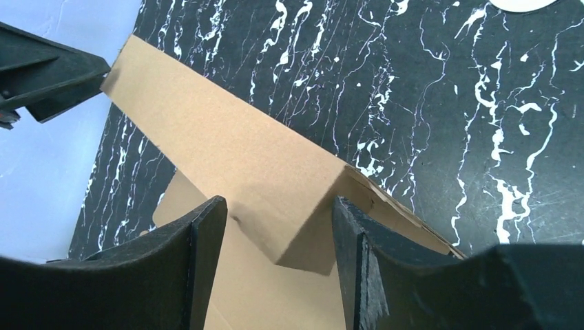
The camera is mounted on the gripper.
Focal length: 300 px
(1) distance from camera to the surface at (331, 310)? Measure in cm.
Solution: 31.4 cm
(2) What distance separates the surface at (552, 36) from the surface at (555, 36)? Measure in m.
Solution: 0.002 m
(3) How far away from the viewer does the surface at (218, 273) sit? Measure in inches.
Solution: 15.7 in
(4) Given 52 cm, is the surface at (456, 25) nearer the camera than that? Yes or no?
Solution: yes
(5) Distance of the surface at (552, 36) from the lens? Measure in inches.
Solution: 10.3 in
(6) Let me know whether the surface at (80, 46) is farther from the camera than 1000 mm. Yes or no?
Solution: no
